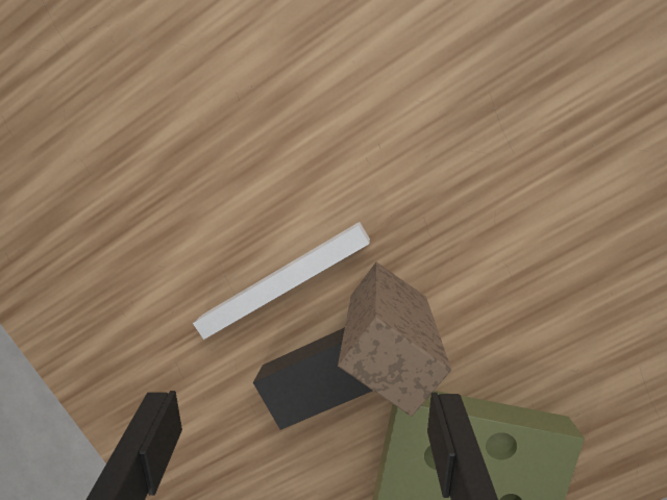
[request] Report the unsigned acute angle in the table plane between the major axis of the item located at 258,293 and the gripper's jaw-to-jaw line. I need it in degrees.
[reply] 32
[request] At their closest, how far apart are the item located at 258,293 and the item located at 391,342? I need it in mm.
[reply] 13
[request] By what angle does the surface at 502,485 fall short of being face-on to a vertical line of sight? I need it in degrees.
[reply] 0
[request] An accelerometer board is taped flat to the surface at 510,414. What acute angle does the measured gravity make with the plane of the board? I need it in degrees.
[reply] 0
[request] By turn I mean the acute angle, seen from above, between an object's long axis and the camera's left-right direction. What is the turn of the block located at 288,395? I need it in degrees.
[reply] 27
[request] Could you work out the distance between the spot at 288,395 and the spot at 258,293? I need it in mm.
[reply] 61
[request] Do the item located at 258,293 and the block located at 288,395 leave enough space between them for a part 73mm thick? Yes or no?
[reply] No
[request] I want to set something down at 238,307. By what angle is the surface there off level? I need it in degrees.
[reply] 0
